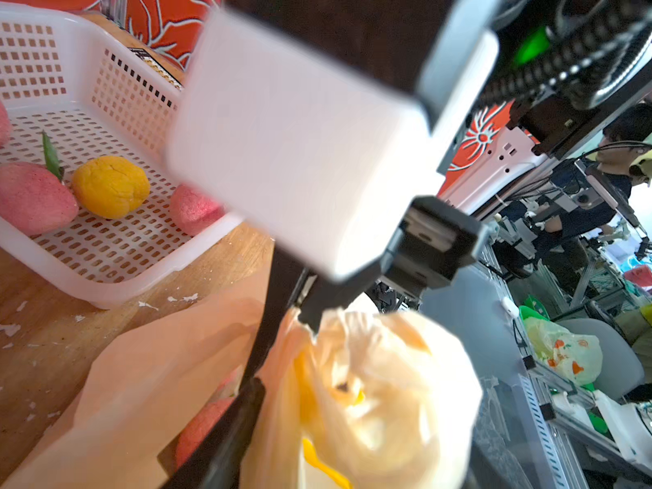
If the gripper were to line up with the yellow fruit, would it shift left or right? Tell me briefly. Left, judging by the image.
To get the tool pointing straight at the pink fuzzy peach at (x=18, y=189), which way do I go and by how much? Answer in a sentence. Go 0.289 metres to the left and 0.012 metres up.
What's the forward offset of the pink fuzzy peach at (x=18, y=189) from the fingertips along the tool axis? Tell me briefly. Still 0.176 metres.
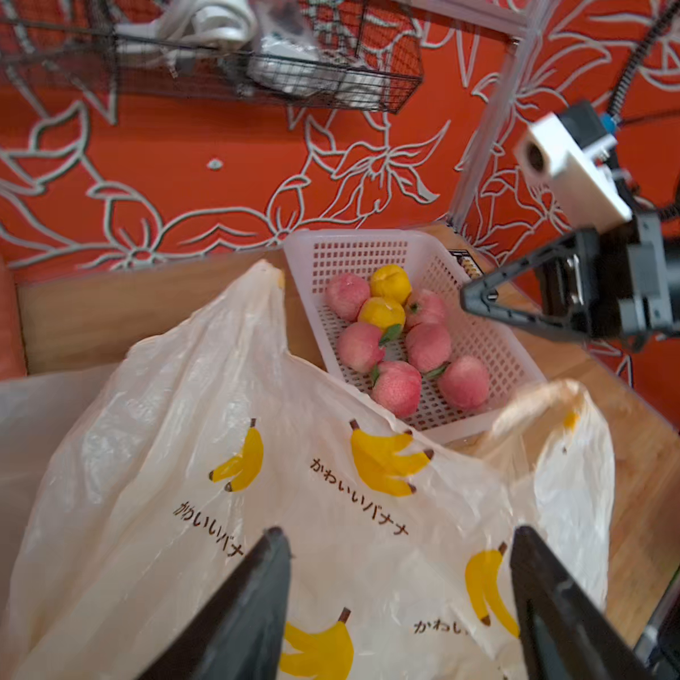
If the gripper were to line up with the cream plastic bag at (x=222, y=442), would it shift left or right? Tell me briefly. Left, judging by the image.
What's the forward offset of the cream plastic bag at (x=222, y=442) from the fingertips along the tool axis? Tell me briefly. Still 0.103 metres.
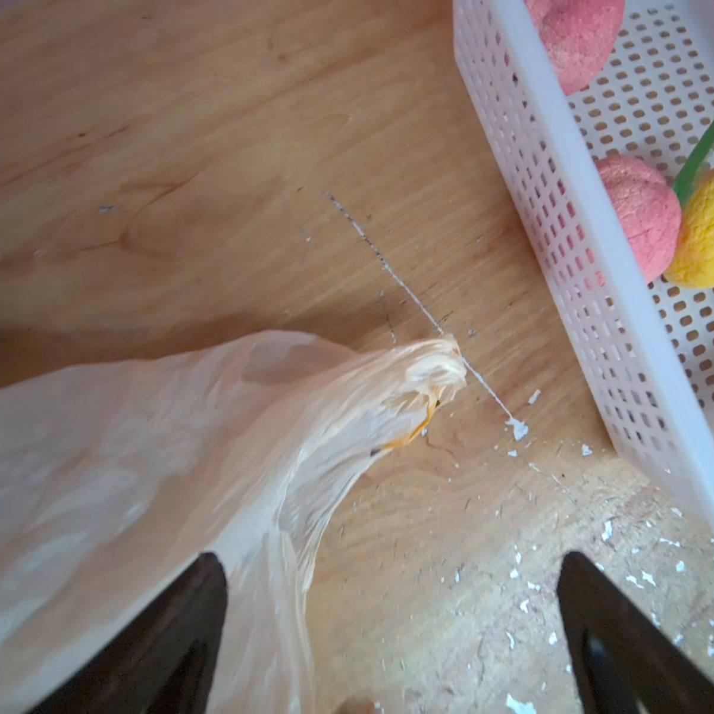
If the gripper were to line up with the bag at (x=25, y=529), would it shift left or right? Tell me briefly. Left, judging by the image.
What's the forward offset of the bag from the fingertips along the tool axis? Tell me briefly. Still 0.052 metres.
